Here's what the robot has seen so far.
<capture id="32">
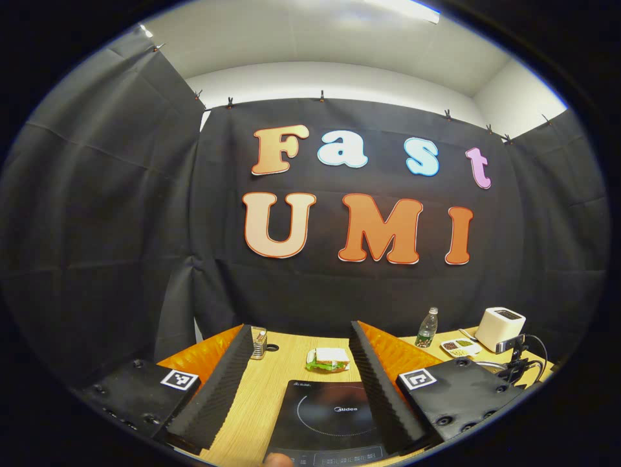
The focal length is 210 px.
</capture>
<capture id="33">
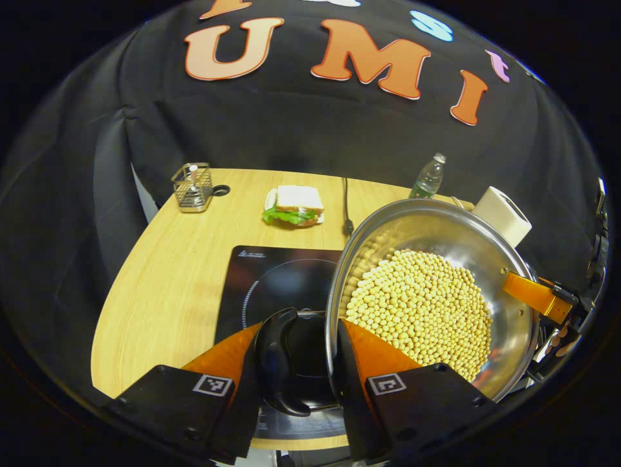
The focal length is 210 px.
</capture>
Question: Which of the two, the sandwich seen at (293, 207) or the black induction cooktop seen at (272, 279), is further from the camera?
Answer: The sandwich

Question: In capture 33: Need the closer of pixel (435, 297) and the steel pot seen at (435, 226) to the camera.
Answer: Pixel (435, 297)

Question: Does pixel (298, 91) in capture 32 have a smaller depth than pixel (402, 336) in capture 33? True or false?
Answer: False

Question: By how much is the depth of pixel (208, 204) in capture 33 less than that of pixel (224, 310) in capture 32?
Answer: 16.0 inches

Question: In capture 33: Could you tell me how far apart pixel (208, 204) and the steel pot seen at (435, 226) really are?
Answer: 19.2 inches

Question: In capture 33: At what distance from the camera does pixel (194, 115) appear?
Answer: 20.3 inches

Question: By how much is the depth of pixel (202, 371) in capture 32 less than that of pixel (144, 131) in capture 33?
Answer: 16.1 inches

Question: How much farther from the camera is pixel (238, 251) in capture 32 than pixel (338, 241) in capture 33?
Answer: 18.0 inches

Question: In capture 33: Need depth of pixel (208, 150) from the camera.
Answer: 25.1 inches

